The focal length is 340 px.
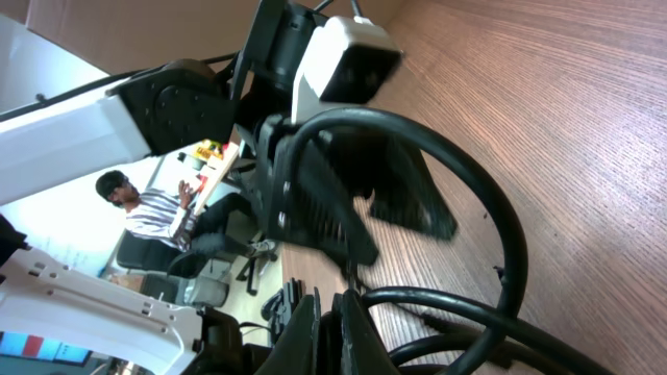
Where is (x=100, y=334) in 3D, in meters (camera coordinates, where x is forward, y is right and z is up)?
(0.327, -0.225, -0.145)

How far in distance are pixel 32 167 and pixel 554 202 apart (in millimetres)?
409

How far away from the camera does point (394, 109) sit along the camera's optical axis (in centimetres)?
54.8

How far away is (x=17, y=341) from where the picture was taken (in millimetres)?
1450

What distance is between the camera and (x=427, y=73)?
51.3 cm

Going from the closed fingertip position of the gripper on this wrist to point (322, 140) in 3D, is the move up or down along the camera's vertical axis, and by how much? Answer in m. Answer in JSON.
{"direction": "up", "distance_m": 0.061}

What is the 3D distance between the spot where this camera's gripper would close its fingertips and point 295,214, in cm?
9.5

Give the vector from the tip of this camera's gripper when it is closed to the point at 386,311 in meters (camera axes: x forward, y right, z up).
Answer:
(0.292, 0.064, -0.109)

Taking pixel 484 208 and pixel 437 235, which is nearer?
pixel 437 235

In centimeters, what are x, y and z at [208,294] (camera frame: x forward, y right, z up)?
(319.4, -115.1, -102.4)

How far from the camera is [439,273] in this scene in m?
0.347

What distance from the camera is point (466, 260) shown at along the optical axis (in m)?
0.328

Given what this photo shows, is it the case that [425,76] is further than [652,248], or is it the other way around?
[425,76]

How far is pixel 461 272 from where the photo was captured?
1.073 feet

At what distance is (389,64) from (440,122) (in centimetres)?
27.8

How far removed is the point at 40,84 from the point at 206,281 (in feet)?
6.511

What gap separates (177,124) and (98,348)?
252mm

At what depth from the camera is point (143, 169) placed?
8.352ft

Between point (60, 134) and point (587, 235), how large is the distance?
39.3 centimetres

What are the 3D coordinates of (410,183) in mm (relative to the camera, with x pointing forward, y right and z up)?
(216, 51, 2)

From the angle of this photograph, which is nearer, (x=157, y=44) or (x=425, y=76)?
(x=425, y=76)

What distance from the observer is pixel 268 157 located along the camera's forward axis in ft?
0.655

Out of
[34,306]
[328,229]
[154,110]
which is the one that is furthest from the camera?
[34,306]

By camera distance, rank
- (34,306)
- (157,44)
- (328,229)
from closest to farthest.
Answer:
(328,229), (34,306), (157,44)

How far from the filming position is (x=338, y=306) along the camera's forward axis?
3.37 inches

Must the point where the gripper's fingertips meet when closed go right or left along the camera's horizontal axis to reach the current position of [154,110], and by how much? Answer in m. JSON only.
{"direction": "left", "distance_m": 0.126}

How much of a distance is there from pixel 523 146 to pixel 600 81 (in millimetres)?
79
